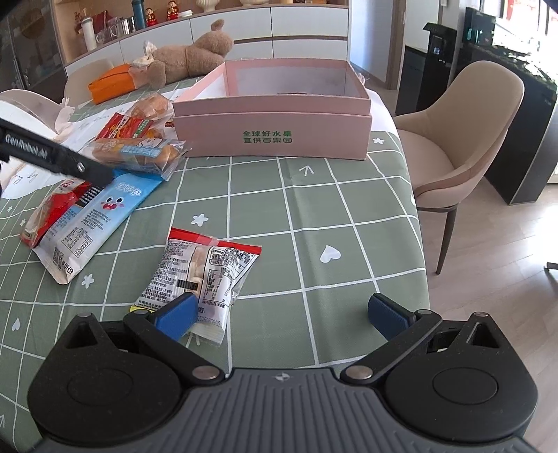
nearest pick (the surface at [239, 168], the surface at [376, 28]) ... The surface at [239, 168]
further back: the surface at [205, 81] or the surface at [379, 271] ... The surface at [205, 81]
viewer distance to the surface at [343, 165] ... 0.245 m
